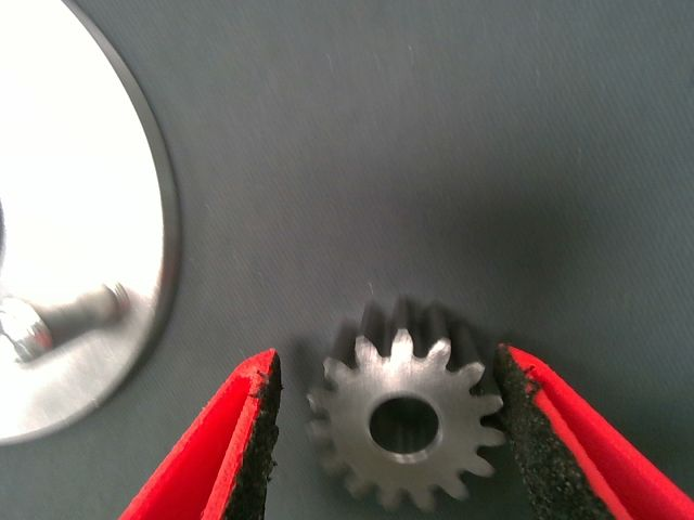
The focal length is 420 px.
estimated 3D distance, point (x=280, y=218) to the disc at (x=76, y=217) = 2 inches
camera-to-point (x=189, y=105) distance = 4 inches
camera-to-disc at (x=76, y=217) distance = 4 inches
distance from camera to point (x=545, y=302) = 4 inches
